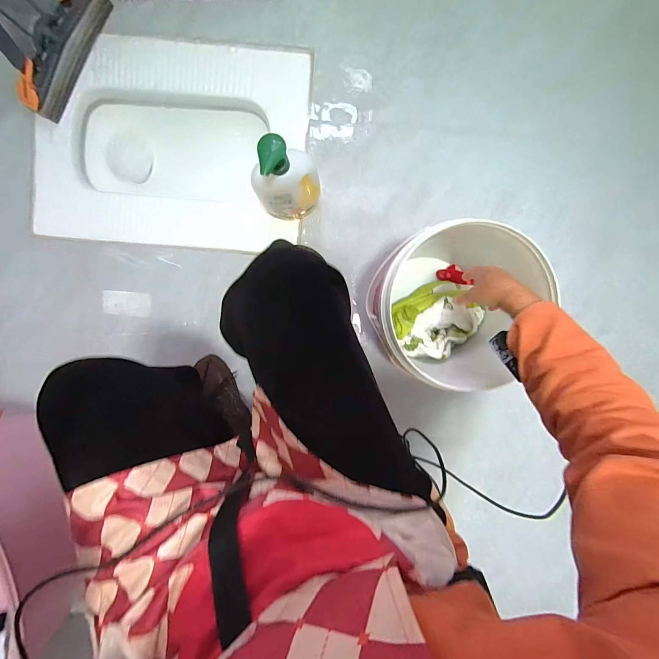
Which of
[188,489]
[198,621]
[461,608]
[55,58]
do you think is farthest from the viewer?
[55,58]

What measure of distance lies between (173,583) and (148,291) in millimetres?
631

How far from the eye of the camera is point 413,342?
0.665 m

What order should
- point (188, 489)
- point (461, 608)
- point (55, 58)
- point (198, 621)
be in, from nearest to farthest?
1. point (461, 608)
2. point (198, 621)
3. point (188, 489)
4. point (55, 58)

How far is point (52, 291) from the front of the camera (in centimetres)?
78.3

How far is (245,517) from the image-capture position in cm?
34.0

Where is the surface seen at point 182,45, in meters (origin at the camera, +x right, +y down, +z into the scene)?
(-0.330, -0.637, 0.739)

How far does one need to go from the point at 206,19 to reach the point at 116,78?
0.245 meters

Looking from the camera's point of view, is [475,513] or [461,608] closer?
[461,608]

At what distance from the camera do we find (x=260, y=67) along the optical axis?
74.3 centimetres

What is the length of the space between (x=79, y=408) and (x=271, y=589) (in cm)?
28.5

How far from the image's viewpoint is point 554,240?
2.550 feet

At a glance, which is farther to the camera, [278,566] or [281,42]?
[281,42]

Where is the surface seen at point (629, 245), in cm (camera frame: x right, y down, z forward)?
(70.4, -19.8, 77.0)

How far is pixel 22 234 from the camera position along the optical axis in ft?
2.632

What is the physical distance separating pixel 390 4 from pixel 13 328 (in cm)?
115.2

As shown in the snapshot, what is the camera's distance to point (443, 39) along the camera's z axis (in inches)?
29.70

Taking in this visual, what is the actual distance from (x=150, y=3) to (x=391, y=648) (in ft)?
3.676

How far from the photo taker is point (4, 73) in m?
0.821

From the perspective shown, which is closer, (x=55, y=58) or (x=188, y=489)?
(x=188, y=489)

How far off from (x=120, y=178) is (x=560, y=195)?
1099 millimetres

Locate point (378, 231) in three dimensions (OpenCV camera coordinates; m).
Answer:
(0.114, -0.230, 0.767)

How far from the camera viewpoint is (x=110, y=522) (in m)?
0.345
